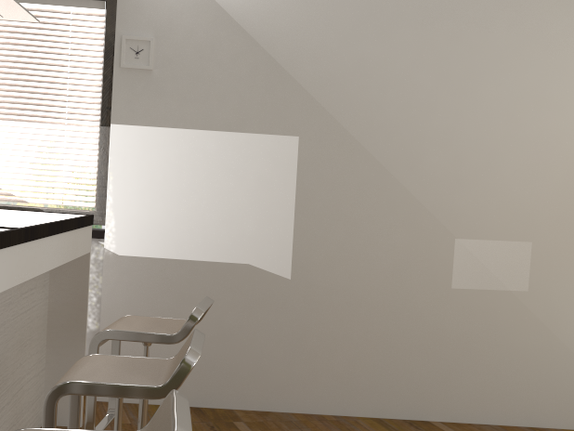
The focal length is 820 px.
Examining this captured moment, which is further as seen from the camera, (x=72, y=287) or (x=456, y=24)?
(x=456, y=24)

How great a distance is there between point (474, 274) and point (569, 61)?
4.47 feet

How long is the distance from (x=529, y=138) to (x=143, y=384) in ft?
10.9

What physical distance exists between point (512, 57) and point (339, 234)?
4.73 feet

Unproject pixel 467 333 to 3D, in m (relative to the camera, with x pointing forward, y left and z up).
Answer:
(4.97, -1.09, -0.72)

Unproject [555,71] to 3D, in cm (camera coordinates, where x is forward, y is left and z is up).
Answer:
(495, -158, 84)

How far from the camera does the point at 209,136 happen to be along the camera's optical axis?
4824mm

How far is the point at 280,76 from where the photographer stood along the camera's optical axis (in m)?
4.84

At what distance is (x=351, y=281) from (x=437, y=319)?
0.57 meters

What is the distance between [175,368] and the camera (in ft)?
7.83

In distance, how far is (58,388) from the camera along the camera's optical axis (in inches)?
90.9

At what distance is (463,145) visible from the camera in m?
4.93

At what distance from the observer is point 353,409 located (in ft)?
16.2

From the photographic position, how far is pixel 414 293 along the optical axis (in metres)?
4.94

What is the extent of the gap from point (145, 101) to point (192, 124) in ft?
0.98

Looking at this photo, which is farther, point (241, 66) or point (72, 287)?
point (241, 66)

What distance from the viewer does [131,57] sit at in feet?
15.6

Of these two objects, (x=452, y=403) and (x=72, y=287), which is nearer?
(x=72, y=287)

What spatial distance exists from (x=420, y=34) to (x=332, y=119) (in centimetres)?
70

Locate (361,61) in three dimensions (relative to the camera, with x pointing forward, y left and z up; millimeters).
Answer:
(4874, -433, 889)

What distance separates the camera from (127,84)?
4785 millimetres
